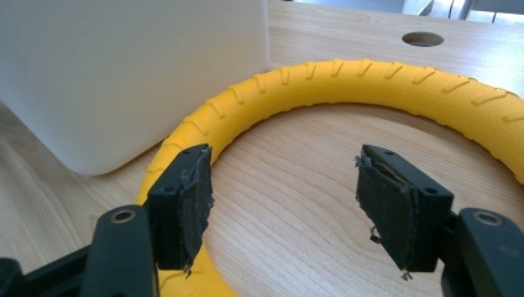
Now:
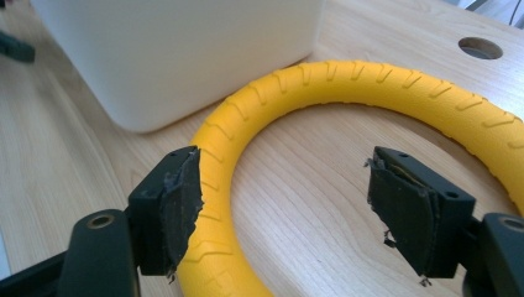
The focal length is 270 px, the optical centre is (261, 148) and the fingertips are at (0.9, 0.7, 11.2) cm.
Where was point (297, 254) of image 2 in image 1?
[285, 265]
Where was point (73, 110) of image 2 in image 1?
[26, 169]
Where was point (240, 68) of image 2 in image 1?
[193, 91]
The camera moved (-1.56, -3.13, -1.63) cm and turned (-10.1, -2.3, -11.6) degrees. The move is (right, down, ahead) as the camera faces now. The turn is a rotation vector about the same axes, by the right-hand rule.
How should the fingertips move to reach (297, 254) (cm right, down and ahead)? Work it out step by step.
Same point in image 1: (285, 265)
Lens distortion: small
Without the rotation = (285, 265) rotated by (10.1, 2.3, 11.6) degrees = (276, 216)
Shift in y = 216 − 254 = -38 px
Pixels from centre = 216 − 148 = 68 px
Depth = (focal length × move down − pixels from centre × move ahead) ÷ shift = (270 × (-3.13) − 68 × (-1.63)) ÷ (-38) = (-845.1 − (-110.84)) ÷ (-38) = -734.26 ÷ (-38) = 19.3 cm
Right of the camera = (x − centre x) × depth ÷ focal length = (297 − 261) × 19.3 ÷ 270 = 2.6 cm
Down from the camera = (y − centre y) × depth ÷ focal length = (254 − 148) × 19.3 ÷ 270 = 7.6 cm
Offset = (right, down, depth) − fingertips = (2.6, 7.6, 19.3) − (0.9, 0.7, 11.2) = (1.7, 6.9, 8.1) cm
Between the fingers? no
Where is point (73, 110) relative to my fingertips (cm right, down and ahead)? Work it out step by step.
Same point in image 1: (26, 169)
Lens distortion: small
Without the rotation = (26, 169) rotated by (10.1, 2.3, 11.6) degrees = (46, 76)
Shift in y = 76 − 110 = -34 px
Pixels from centre = 76 − 148 = -72 px
Depth = (focal length × move down − pixels from centre × move ahead) ÷ shift = (270 × (-3.13) − (-72) × (-1.63)) ÷ (-34) = (-845.1 − 117.36) ÷ (-34) = -962.46 ÷ (-34) = 28.3 cm
Right of the camera ≈ -19.9 cm
Down from the camera ≈ -4.0 cm
Offset = (right, down, depth) − fingertips = (-19.9, -4.0, 28.3) − (0.9, 0.7, 11.2) = (-20.8, -4.7, 17.1) cm
Between the fingers? no
